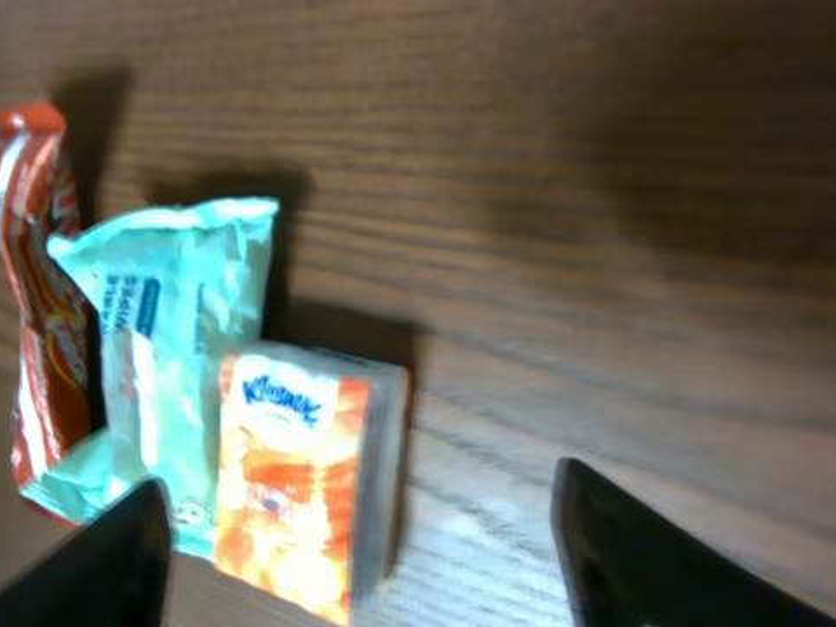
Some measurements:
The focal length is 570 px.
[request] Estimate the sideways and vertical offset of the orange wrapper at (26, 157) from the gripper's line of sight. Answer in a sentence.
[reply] Pointing the fingers straight at the orange wrapper at (26, 157) calls for a shift of 4.6 in to the left and 1.5 in up.
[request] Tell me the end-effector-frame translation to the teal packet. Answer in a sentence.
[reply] The displacement from the fingertips to the teal packet in the end-effector frame is 2.2 in to the left, 0.4 in up and 3.6 in forward.
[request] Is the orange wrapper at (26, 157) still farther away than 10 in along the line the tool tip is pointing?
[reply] no
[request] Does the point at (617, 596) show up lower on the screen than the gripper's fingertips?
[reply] Yes.
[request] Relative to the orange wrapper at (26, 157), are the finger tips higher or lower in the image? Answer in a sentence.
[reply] In the image, the finger tips appear lower than the orange wrapper at (26, 157).
